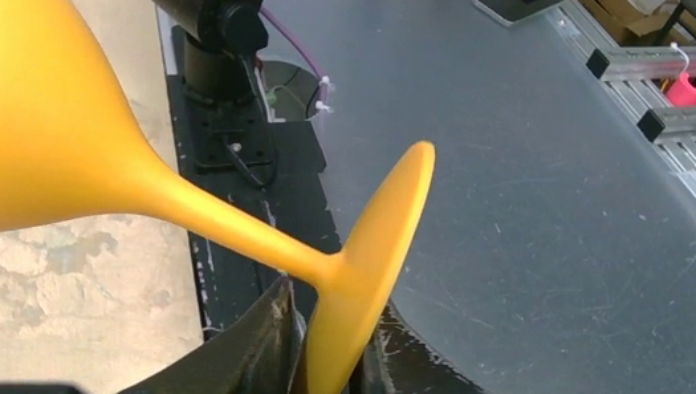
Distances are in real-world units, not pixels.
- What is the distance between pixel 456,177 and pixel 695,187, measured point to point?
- distance from pixel 456,177 to pixel 695,187 is roughly 28.0 cm
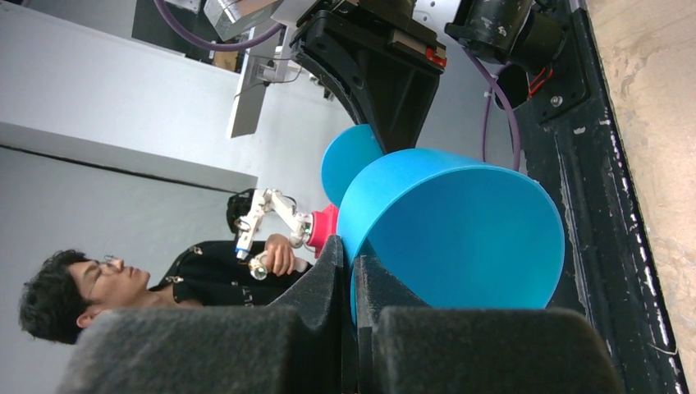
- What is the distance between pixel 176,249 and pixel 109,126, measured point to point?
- distance from pixel 176,249 to pixel 109,126 is roughly 92.1 cm
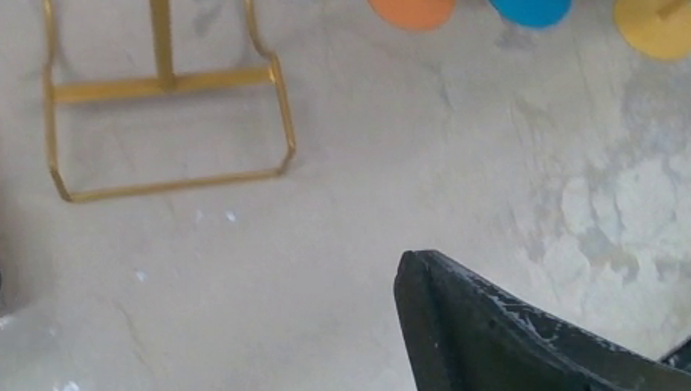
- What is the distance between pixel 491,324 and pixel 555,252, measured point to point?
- distance from pixel 491,324 to pixel 555,252 is roughly 40.4 cm
